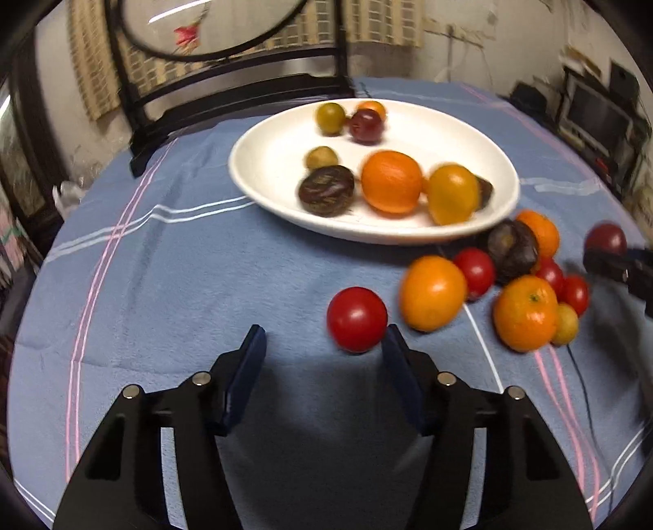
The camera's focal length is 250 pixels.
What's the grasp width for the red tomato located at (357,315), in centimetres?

roughly 2.7 cm

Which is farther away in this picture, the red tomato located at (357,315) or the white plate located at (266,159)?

Farther: the white plate

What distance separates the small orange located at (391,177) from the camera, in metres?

That's 0.142 m.

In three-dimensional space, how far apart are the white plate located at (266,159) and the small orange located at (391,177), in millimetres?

Close to 132 mm.

